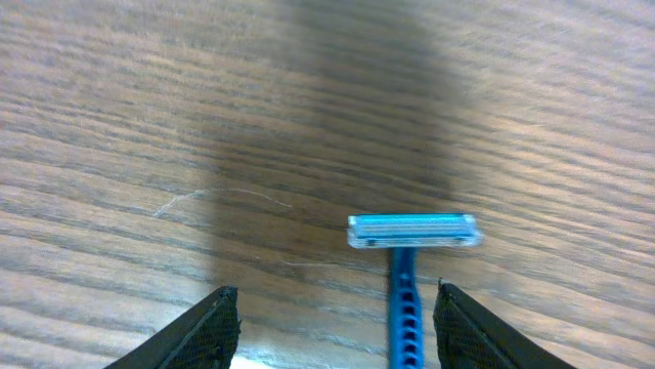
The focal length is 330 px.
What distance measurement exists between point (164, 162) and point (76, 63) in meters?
0.05

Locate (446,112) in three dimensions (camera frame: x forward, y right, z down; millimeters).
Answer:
(133, 47, -29)

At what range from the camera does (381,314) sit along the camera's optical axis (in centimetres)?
12.6

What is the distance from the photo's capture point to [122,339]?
11.8cm

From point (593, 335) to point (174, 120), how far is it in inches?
7.31

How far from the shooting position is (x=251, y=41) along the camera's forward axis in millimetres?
129

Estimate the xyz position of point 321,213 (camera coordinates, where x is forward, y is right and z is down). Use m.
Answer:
(0.127, -0.003, 0.011)

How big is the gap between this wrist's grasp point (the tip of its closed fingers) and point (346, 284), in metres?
0.03

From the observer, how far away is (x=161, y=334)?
66 millimetres

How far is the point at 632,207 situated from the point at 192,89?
0.18 meters

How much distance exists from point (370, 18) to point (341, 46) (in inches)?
0.67

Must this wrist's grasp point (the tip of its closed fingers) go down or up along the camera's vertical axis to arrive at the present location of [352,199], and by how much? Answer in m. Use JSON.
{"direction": "up", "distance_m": 0.028}

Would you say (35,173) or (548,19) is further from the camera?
(548,19)

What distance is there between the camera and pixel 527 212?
0.439 feet

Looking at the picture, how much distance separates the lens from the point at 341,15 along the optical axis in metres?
0.13

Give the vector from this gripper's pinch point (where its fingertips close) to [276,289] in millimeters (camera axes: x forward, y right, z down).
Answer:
(29, -19, 5)

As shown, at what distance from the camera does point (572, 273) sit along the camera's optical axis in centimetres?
13.4

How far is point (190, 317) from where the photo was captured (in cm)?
7.4

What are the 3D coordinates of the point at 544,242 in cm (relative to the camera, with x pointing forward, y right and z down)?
(13.4, 8.7, 2.3)

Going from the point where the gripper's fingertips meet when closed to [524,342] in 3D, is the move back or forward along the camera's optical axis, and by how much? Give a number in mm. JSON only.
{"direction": "back", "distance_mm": 33}

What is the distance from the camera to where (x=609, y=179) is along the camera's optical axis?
0.452ft

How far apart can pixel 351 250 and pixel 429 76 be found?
3.00 inches

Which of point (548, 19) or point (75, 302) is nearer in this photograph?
point (75, 302)
